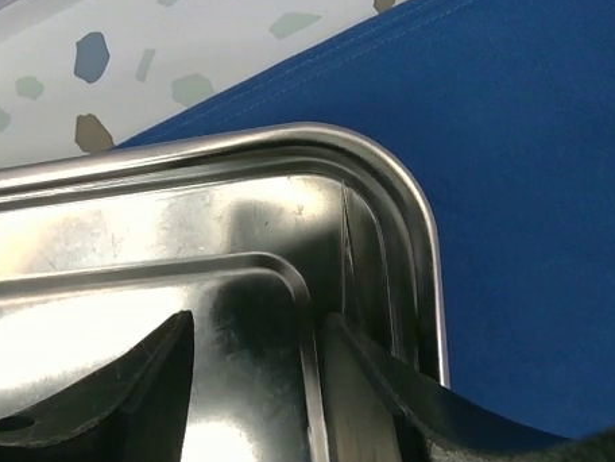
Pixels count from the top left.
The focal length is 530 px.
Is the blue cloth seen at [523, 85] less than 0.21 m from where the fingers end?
Yes.

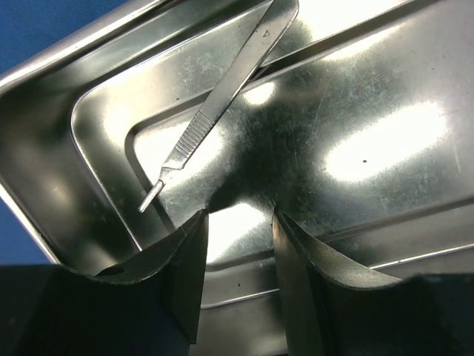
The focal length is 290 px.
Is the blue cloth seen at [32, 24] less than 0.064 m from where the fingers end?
No.

